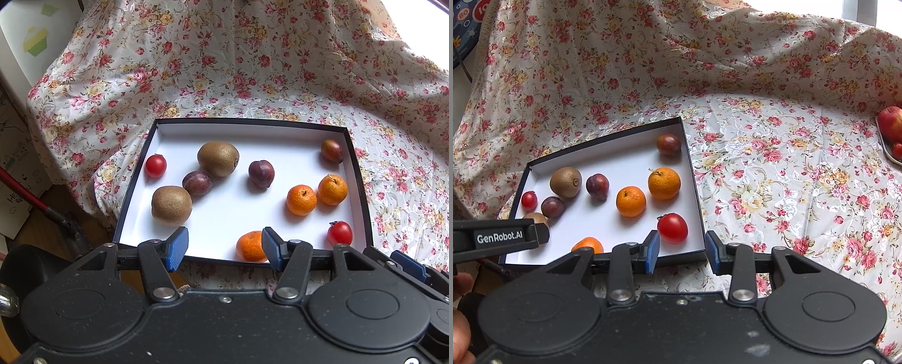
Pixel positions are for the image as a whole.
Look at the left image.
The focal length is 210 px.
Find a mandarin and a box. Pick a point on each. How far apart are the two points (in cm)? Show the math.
Mandarin: pixel (250, 246), depth ≈ 22.0 cm
Box: pixel (349, 179), depth ≈ 27.5 cm
Difference across the image ≈ 17.3 cm
Depth difference = 27.5 − 22.0 = 5.5 cm
Total distance = √(difference across the image² + depth difference²) = √(17.3² + 5.5²) = 18.2 cm
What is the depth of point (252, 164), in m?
0.277
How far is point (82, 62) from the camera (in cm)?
23.5
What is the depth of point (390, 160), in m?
0.301
